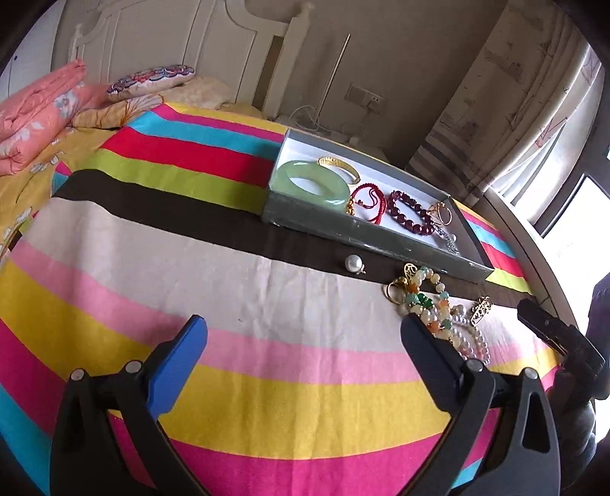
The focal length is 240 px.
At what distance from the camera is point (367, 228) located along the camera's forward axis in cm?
18.7

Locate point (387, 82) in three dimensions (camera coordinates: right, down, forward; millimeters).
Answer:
(365, -738, 788)

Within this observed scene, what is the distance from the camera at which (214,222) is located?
0.569 feet

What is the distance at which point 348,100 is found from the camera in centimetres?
86.9

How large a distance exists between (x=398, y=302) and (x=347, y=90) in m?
1.00

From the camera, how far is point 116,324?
9.7cm

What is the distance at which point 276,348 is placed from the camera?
12.5 cm

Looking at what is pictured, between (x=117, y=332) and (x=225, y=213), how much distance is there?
0.410ft

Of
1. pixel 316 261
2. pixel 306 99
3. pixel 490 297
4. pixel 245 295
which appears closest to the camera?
pixel 245 295

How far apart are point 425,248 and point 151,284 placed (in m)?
0.22

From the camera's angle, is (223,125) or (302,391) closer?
(302,391)

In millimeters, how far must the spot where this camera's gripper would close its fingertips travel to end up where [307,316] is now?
17

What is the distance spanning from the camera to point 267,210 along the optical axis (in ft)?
0.59

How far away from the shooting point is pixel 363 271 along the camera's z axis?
0.614 feet

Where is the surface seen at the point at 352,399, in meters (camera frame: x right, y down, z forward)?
(0.029, 0.087, 0.116)

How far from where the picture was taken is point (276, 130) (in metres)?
0.35

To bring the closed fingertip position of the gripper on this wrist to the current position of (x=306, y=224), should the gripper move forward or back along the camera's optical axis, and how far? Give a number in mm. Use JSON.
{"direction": "forward", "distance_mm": 58}

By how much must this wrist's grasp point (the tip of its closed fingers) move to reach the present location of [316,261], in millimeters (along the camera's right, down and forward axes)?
(10, -27, 50)

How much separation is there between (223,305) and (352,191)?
207 mm

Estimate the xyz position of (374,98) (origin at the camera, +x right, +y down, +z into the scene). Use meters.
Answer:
(0.312, -0.680, 0.850)

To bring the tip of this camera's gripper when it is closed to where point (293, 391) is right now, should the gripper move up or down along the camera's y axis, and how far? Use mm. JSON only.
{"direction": "down", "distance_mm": 41}

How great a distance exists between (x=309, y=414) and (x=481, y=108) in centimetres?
95.7

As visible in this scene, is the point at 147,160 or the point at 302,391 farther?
the point at 147,160

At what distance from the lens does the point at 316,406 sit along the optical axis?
0.11m

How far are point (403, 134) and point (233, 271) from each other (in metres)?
1.11

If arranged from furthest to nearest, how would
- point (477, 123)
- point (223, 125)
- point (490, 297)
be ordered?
point (477, 123) > point (223, 125) > point (490, 297)

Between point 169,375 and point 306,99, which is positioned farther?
point 306,99
